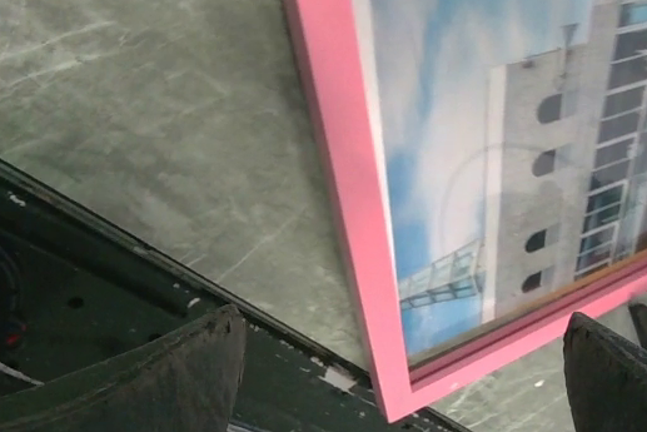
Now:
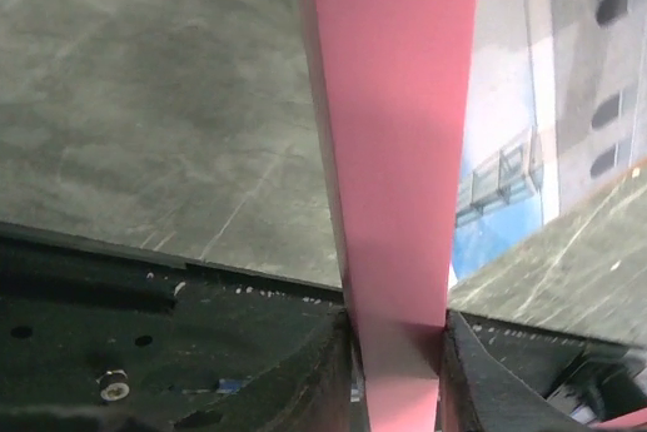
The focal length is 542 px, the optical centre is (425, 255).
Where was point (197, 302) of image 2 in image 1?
[201, 318]
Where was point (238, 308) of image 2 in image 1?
[229, 334]
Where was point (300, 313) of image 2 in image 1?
[275, 354]
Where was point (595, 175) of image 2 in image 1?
[525, 291]
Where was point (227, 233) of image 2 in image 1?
[242, 266]
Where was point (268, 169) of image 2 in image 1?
[286, 223]
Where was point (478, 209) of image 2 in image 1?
[432, 296]
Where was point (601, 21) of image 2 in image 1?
[535, 173]
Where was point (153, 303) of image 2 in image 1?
[172, 308]
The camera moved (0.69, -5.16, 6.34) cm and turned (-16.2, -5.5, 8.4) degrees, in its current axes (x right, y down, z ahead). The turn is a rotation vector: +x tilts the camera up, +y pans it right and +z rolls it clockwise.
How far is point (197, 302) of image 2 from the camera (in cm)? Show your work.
Same point in image 1: (201, 318)
Lens distortion: small
Corrected for the turn = (201, 318) rotated by (16.2, 5.5, -8.4) degrees = (260, 192)
Disparity in y = 192 − 302 = -110 px
Pixels from centre = 192 − 255 = -63 px
Depth = (focal length × move down − pixels from centre × move ahead) ÷ disparity = (542 × (-5.16) − (-63) × 6.34) ÷ (-110) = (-2796.72 − (-399.42)) ÷ (-110) = -2397.3 ÷ (-110) = 21.8 cm
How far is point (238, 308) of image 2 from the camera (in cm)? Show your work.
Same point in image 1: (229, 334)
Lens distortion: small
Corrected for the turn = (229, 334) rotated by (16.2, 5.5, -8.4) degrees = (289, 203)
Disparity in y = 203 − 308 = -105 px
Pixels from centre = 203 − 255 = -52 px
Depth = (focal length × move down − pixels from centre × move ahead) ÷ disparity = (542 × (-5.16) − (-52) × 6.34) ÷ (-105) = (-2796.72 − (-329.68)) ÷ (-105) = -2467.04 ÷ (-105) = 23.5 cm
